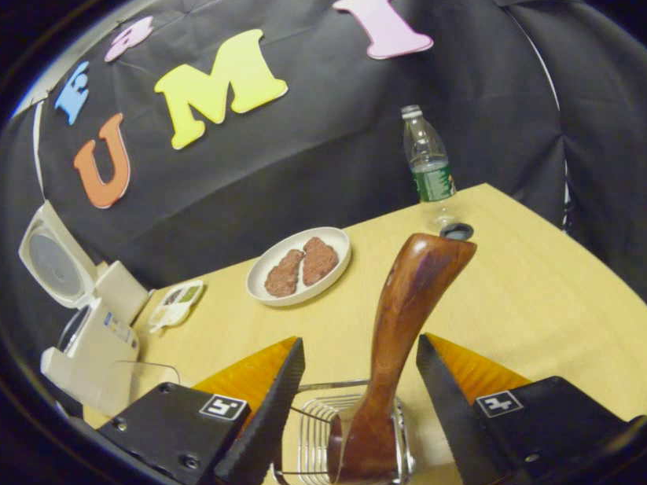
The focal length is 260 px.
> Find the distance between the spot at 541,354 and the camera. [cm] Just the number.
13.9
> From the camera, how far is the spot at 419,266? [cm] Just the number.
8.3
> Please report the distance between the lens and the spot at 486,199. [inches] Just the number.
15.8
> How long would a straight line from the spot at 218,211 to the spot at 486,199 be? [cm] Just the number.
63.8
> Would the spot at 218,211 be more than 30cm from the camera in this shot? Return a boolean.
True
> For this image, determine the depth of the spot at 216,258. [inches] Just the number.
27.9
